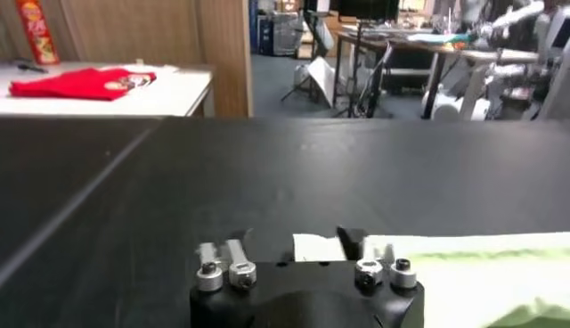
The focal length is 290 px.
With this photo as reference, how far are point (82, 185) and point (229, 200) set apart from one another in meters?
0.19

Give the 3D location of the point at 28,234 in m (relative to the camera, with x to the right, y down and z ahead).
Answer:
(-0.258, 0.070, 0.291)

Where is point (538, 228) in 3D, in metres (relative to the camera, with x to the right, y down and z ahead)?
(0.275, 0.069, 0.316)

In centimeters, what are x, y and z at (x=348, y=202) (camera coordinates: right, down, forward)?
(7.5, 4.5, 34.9)

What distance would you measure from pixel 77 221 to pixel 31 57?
1.17 meters

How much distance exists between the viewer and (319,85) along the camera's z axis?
3154mm

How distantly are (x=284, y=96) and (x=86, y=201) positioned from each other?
3.29m

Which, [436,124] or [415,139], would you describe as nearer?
[415,139]

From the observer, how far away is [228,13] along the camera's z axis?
0.96 meters

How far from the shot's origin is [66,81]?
0.73m

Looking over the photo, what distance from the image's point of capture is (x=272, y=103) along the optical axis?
3.30m

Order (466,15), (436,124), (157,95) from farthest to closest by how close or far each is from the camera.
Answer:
(466,15)
(157,95)
(436,124)

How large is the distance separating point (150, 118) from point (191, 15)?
0.85 metres

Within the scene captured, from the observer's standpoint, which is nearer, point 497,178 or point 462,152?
point 497,178

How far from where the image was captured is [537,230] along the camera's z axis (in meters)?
0.31

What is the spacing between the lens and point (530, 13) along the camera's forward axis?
2.09m

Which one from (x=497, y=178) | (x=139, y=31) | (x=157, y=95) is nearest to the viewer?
(x=497, y=178)

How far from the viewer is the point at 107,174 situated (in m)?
0.39

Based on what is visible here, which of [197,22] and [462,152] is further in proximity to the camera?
[197,22]

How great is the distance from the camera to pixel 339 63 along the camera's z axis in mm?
3165

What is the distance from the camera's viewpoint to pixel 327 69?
11.077 ft

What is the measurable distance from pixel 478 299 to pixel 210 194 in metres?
0.28

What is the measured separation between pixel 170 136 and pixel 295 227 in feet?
0.99
